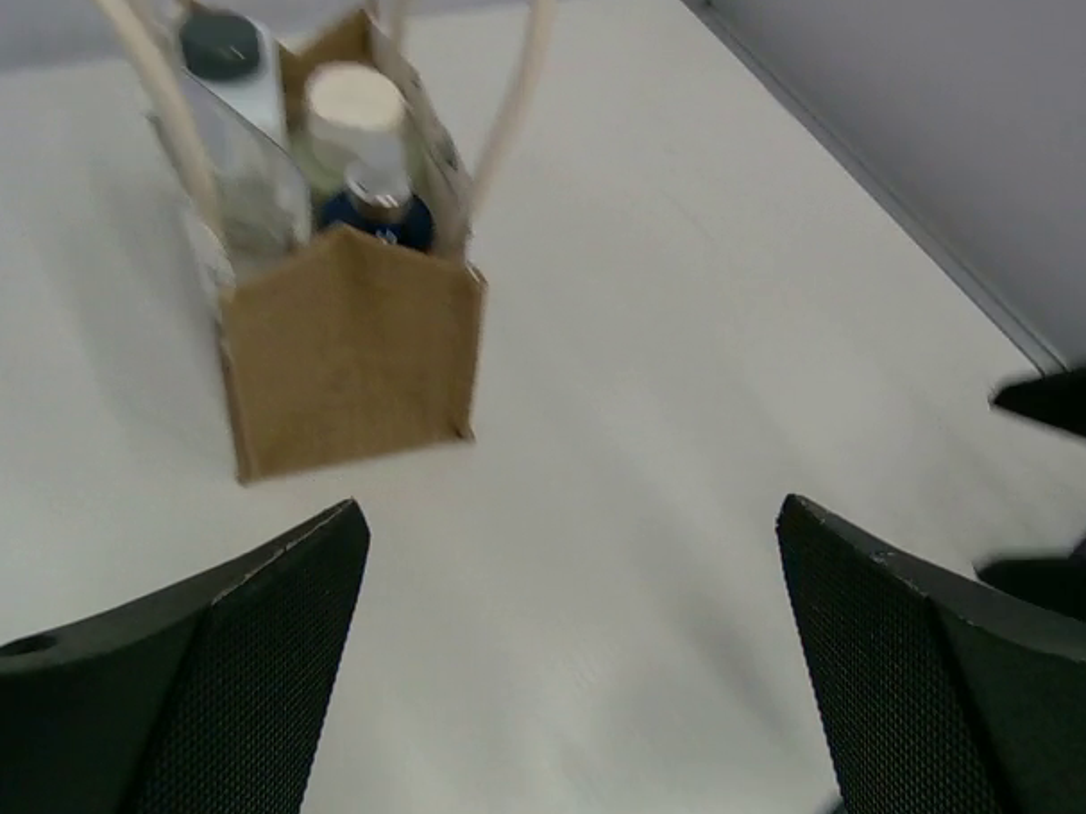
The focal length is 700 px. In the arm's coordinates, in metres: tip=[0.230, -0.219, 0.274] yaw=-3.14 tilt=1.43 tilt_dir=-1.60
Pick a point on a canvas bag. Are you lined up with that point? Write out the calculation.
Canvas bag: pixel (347, 339)
Spot straight below the gripper: (451, 715)
Offset right in the image ≈ -0.076 m
Offset up in the image ≈ 0.156 m
Image right, in the arm's axes = (cos(yaw), sin(yaw)) = (cos(-3.14), sin(-3.14)) = (-1.000, -0.002)
Image up, in the arm's axes = (-sin(yaw), cos(yaw)) = (0.002, -1.000)
Move = offset right × image right + offset up × image up = -0.076 × (-1.000, -0.002) + 0.156 × (0.002, -1.000) = (0.076, -0.156) m
New position = tip + move = (0.230, -0.219) + (0.076, -0.156) = (0.306, -0.375) m
Length of the move = √(0.076² + (-0.156)²) = 0.174 m
Lined up (within 0.02 m)? 0.174 ≥ 0.02, so no
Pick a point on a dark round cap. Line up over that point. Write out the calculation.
Dark round cap: pixel (217, 40)
Spot straight below the gripper: (451, 715)
Offset right in the image ≈ -0.148 m
Offset up in the image ≈ 0.252 m
Image right, in the arm's axes = (cos(yaw), sin(yaw)) = (cos(-3.14), sin(-3.14)) = (-1.000, -0.002)
Image up, in the arm's axes = (-sin(yaw), cos(yaw)) = (0.002, -1.000)
Move = offset right × image right + offset up × image up = -0.148 × (-1.000, -0.002) + 0.252 × (0.002, -1.000) = (0.149, -0.252) m
New position = tip + move = (0.230, -0.219) + (0.149, -0.252) = (0.379, -0.471) m
Length of the move = √(0.149² + (-0.252)²) = 0.293 m
Already lined up (within 0.02 m)? 0.293 ≥ 0.02, so no
